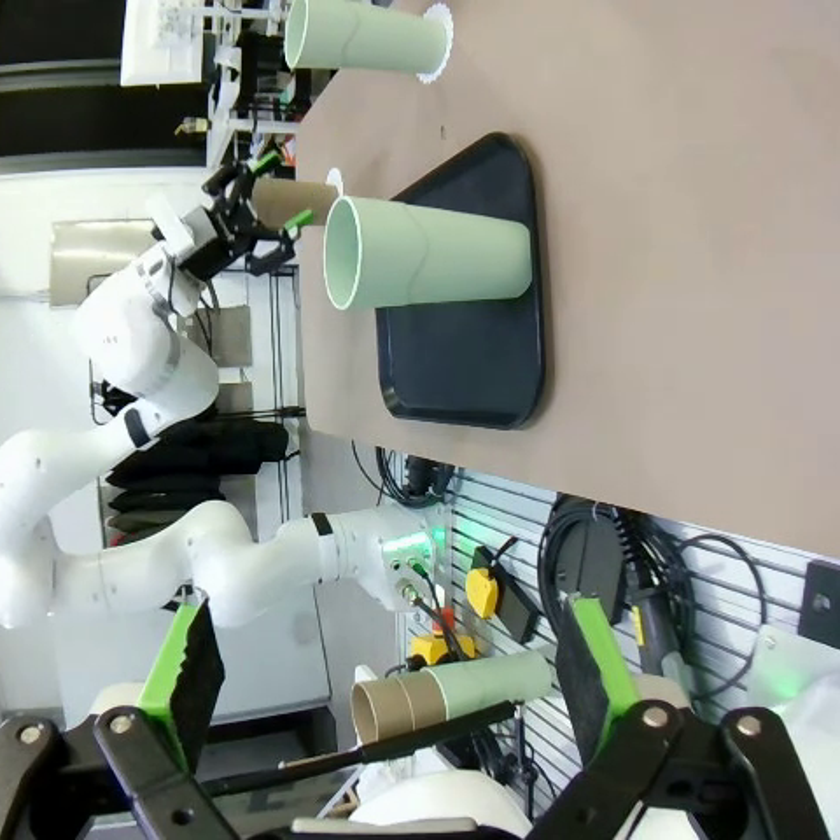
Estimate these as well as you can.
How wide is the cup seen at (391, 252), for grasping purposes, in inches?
3

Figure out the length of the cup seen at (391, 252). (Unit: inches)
7

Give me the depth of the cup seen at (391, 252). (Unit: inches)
17

